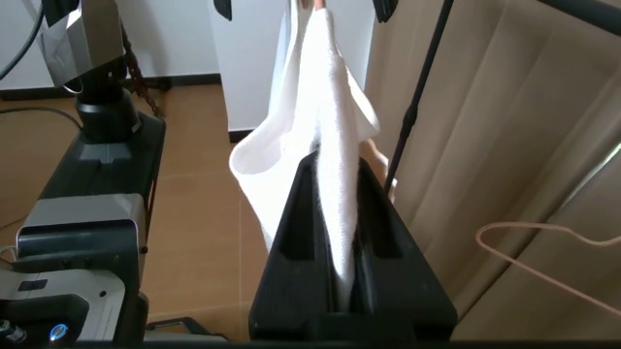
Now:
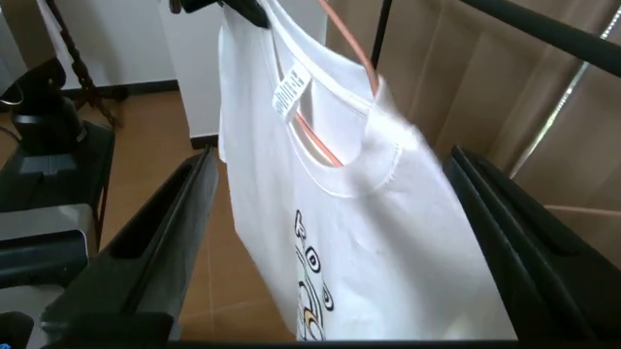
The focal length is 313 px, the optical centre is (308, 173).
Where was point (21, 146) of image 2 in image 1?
[83, 134]
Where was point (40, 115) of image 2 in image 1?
[101, 105]
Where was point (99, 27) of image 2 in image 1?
[150, 20]
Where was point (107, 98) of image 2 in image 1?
[152, 88]
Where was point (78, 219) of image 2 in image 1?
[131, 209]
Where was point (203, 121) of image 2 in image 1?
[243, 116]
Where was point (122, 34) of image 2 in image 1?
[171, 27]
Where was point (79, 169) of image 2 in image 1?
[132, 158]
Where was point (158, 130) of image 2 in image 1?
[198, 122]
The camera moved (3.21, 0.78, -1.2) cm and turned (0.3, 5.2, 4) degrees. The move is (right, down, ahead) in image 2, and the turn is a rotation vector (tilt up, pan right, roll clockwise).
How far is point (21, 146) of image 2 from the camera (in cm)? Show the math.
Same point in image 1: (83, 134)
Lens distortion: small
With the camera's turn undone = (83, 134) rotated by (-0.3, -5.2, -4) degrees = (35, 151)
Disparity in x = 35 - 21 = 14 px
Pixels from centre = 35 - 308 = -273 px
Depth = (focal length × move right - pixels from centre × move ahead) / disparity = (313 × 3.21 - (-273) × (-1.2)) / 14 = (1004.73 - 327.6) / 14 = 677.13 / 14 = 48.4 cm
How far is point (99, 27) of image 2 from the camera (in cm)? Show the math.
Same point in image 1: (150, 20)
Lens distortion: small
With the camera's turn undone = (150, 20) rotated by (-0.3, -5.2, -4) degrees = (102, 27)
Disparity in x = 102 - 99 = 3 px, too small to triangulate
Depth by eye ≈ 182.2 cm
